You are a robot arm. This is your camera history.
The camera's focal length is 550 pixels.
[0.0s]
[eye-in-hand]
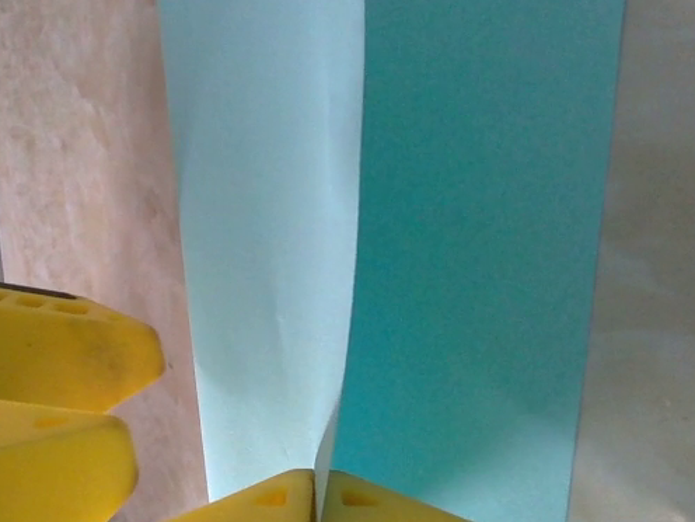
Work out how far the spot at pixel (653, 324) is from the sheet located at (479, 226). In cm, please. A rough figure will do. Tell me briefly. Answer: ~3cm
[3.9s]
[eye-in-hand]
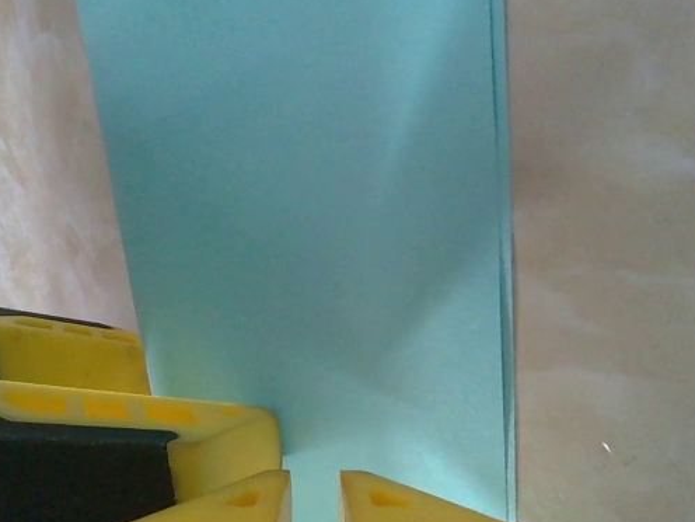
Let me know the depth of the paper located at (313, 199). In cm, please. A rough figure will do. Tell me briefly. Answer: Approximately 11cm.
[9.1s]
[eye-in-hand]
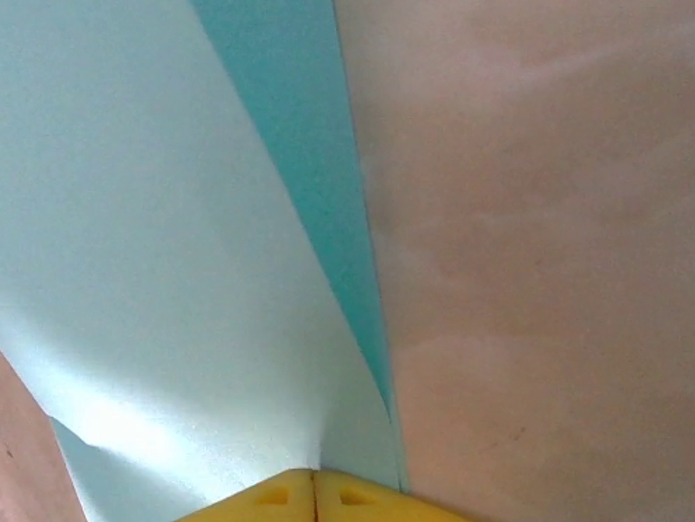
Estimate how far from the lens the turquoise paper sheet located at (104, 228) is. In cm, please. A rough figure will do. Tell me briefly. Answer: 10cm or so.
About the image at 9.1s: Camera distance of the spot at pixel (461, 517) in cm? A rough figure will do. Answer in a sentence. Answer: The spot at pixel (461, 517) sits about 8cm away.
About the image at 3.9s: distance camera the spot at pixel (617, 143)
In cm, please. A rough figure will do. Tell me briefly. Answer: Roughly 7cm from the viewpoint.
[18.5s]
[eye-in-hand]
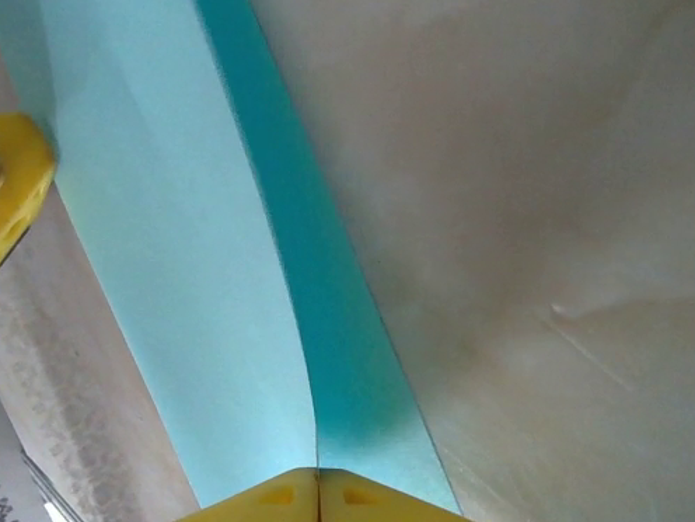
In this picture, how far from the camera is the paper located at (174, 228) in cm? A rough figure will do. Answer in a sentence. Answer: I'd say 12cm.
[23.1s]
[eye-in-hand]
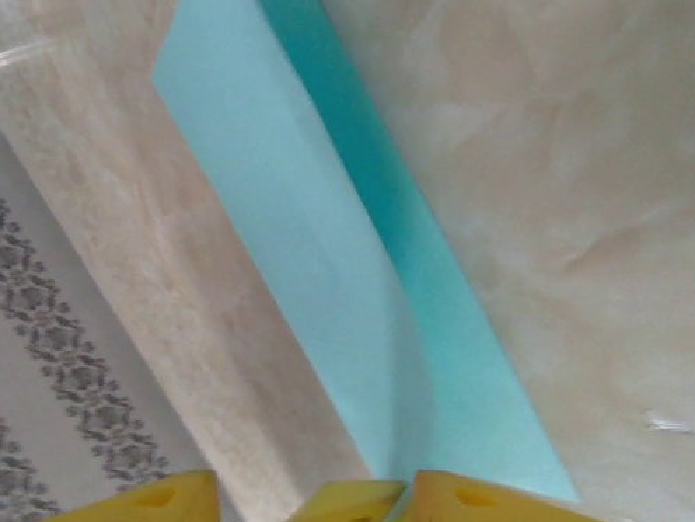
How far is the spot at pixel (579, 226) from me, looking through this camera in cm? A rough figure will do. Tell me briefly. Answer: Roughly 13cm from the viewpoint.
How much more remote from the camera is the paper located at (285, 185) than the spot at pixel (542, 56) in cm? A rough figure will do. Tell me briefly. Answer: 9cm.
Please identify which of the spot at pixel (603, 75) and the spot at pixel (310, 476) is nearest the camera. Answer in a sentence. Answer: The spot at pixel (603, 75) is nearer.
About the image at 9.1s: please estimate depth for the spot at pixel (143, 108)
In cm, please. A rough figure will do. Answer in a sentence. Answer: It's about 9cm away.
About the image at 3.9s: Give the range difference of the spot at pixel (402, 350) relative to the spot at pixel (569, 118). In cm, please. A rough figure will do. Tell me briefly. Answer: 3cm more distance.
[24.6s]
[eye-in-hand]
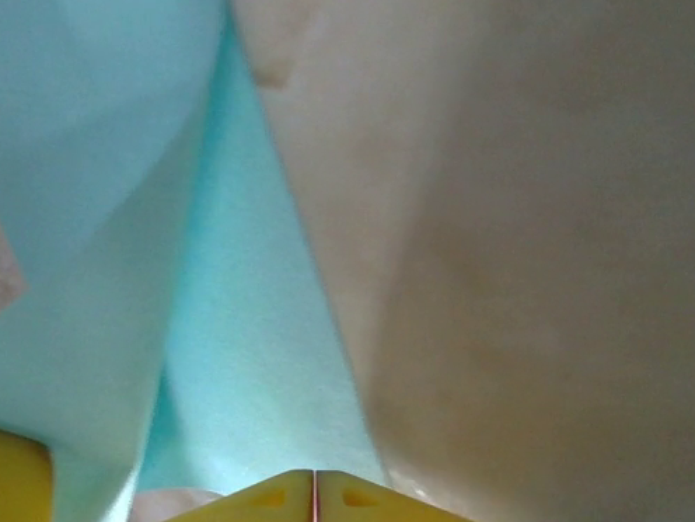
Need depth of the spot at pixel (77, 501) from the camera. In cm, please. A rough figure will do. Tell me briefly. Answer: About 9cm from the camera.
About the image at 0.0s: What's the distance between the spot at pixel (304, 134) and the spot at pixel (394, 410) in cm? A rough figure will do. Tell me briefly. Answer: About 7cm.
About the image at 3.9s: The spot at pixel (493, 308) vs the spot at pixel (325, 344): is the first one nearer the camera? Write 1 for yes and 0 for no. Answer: 1
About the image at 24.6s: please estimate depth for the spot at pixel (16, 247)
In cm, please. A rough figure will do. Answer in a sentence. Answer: The camera is 17cm from the spot at pixel (16, 247).
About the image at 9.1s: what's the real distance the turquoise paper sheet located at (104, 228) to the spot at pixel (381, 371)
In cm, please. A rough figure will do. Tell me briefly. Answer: Around 6cm, point to point.
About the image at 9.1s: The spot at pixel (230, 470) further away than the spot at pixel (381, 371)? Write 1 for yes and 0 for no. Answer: 1
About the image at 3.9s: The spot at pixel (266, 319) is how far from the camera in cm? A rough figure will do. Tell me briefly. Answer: Roughly 12cm.
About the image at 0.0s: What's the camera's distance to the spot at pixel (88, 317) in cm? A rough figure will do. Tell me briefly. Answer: Close to 15cm.
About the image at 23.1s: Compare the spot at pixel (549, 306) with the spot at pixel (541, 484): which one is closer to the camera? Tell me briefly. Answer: Looks like the spot at pixel (549, 306).
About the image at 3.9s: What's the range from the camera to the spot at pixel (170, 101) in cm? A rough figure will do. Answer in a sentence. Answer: That's 12cm.
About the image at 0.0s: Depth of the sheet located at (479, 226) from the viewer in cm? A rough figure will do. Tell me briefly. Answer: About 11cm from the camera.
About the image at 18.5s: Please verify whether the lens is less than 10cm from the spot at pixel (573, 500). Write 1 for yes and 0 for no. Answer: 1
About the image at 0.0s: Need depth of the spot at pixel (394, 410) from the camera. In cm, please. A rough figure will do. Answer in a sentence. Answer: Its depth is about 13cm.
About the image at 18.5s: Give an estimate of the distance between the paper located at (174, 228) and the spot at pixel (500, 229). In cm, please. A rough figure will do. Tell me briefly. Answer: Around 8cm, point to point.
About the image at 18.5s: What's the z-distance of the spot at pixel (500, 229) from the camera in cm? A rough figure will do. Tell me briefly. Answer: Maybe 7cm.
